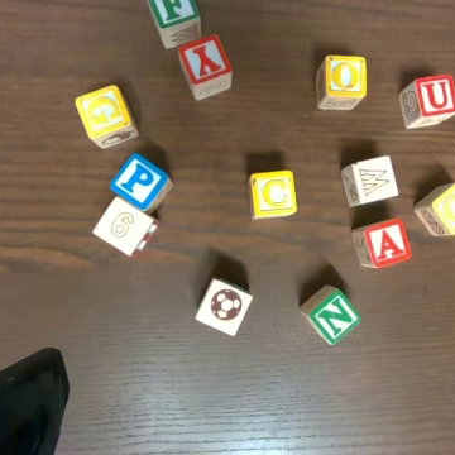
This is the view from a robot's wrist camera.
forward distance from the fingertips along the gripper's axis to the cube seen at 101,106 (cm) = 21.3
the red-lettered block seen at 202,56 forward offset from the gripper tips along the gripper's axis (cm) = 23.8
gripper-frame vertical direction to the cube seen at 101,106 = up
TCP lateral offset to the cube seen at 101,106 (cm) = left 10.9
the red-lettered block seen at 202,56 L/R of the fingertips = left
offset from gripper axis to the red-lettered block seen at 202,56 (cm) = left 4.2 and up 5.4
